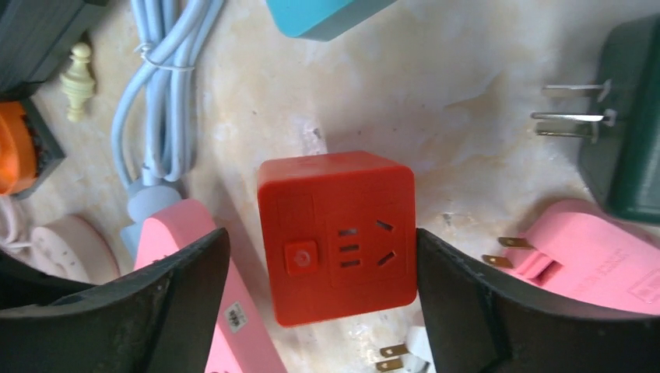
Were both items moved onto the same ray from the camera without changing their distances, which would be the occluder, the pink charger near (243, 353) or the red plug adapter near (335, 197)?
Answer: the red plug adapter
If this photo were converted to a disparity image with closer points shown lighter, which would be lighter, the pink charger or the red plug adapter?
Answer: the red plug adapter
